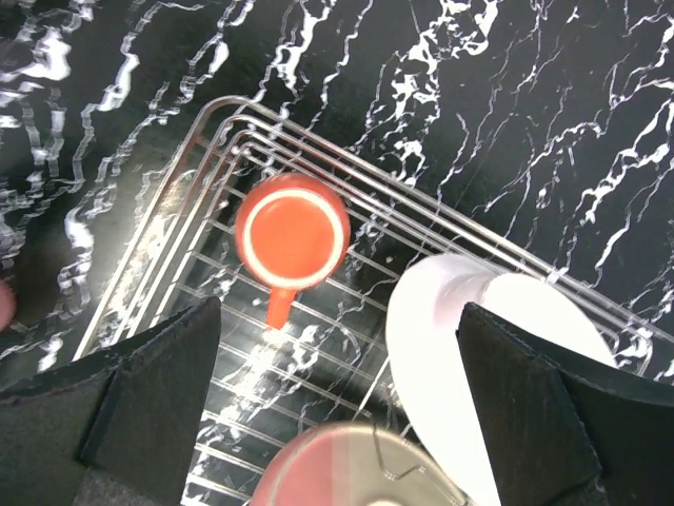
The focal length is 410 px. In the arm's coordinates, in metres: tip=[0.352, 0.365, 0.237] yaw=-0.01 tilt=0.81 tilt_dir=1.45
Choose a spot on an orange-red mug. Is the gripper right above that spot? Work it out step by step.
Orange-red mug: pixel (293, 231)
Where the gripper would land: (318, 279)
Error right in the image: about -0.014 m
Error up in the image: about 0.028 m
Image right, in the arm's axes = (cos(yaw), sin(yaw)) = (cos(-0.01), sin(-0.01)) = (1.000, -0.010)
Image up, in the arm's axes = (-sin(yaw), cos(yaw)) = (0.010, 1.000)
Move = error right * image right + error up * image up = -0.014 * (1.000, -0.010) + 0.028 * (0.010, 1.000) = (-0.014, 0.028) m
Goal = tip + move = (0.352, 0.365) + (-0.014, 0.028) = (0.338, 0.393) m
Length of the move = sqrt((-0.014)^2 + 0.028^2) = 0.031 m
Lined up (within 0.02 m)? 0.031 >= 0.02, so no
